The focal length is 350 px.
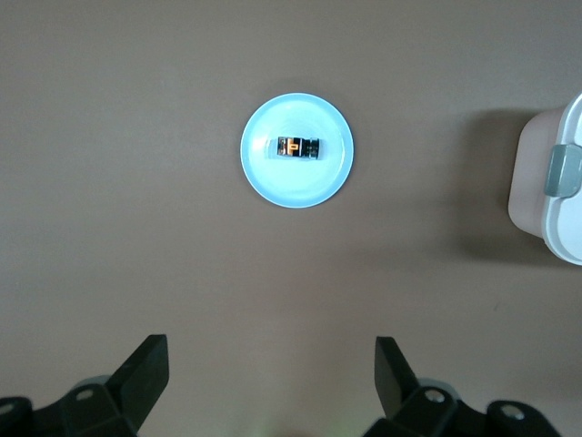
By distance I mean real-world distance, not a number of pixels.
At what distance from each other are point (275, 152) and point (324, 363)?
0.397 meters

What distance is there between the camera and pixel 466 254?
2.013ft

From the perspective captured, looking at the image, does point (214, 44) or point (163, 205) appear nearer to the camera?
point (214, 44)

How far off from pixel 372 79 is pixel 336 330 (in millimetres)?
441

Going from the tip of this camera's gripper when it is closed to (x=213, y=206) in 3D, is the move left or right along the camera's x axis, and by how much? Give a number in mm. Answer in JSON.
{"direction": "left", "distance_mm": 131}

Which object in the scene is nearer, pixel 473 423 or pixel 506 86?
pixel 473 423

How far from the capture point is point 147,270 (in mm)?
642

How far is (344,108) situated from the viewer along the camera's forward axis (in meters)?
0.581

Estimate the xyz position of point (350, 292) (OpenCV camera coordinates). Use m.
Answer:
(0.102, 0.126, 0.633)

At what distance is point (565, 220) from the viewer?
1.457ft

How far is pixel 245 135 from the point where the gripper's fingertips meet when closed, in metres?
0.467

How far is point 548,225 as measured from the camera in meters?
0.453

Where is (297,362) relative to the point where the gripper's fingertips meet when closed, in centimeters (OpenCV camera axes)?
(1.8, 20.1, 49.7)

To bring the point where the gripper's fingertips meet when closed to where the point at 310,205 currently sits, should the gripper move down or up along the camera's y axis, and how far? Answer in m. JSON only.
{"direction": "up", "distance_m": 0.091}

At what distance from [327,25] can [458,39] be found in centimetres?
21.0

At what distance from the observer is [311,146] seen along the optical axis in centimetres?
56.6

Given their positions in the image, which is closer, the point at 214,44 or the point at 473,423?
the point at 473,423

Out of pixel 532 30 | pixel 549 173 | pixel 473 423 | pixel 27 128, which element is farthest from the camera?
pixel 27 128

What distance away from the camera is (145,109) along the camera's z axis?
0.593 metres

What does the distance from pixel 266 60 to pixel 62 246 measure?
0.494m

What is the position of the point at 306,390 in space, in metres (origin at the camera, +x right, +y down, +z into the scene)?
(0.025, 0.320, 0.670)

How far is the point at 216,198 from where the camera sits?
61.4cm

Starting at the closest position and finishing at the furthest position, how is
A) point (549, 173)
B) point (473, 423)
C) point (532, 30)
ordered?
point (473, 423) → point (549, 173) → point (532, 30)

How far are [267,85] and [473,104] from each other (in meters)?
0.338

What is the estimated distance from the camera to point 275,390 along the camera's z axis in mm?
673

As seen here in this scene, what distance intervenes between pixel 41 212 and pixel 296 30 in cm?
55.0

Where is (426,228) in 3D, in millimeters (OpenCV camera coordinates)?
(230, 11, 609)
